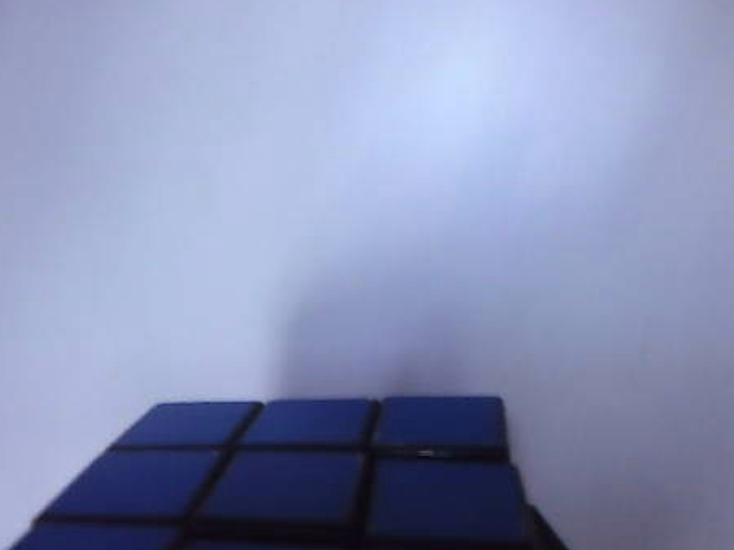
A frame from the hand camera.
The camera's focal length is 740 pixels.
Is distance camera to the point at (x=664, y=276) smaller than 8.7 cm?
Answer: No
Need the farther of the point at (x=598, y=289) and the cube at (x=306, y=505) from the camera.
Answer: point at (x=598, y=289)
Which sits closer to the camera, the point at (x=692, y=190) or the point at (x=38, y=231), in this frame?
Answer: point at (x=692, y=190)
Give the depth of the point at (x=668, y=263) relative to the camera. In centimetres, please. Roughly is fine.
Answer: 13
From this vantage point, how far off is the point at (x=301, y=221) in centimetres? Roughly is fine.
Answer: 15
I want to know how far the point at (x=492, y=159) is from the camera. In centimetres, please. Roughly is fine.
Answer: 14
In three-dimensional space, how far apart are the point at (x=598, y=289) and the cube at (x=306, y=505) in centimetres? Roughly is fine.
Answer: 7
